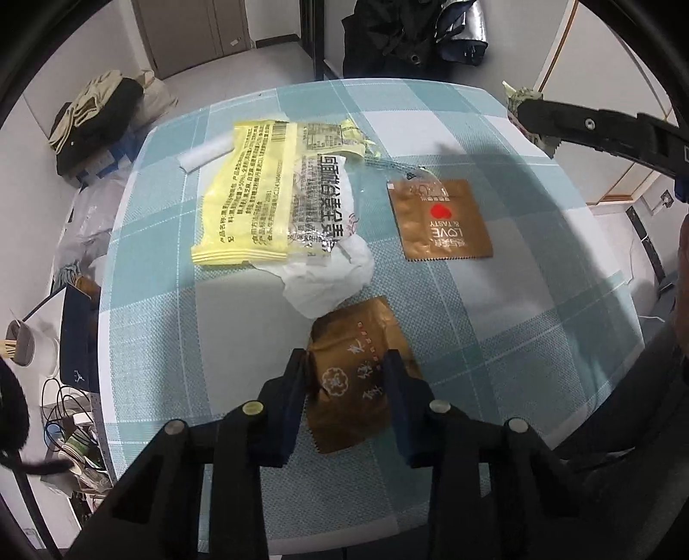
| camera-to-spot at pixel <483, 107> distance | 22.3 cm |
| the spot at pixel <240, 246> ↔ the spot at pixel <470, 321> distance | 12.5 cm |
| lens-to-spot at pixel <415, 479> distance | 10.2 cm |
| the spot at pixel <224, 329> distance from lens | 12.5 cm |
| the spot at pixel <243, 444> depth | 6.0 cm |
| relative depth the spot at pixel <470, 321> wrt the spot at pixel <339, 461> | 2.7 cm |
| range to the spot at pixel <240, 246> | 12.0 cm |
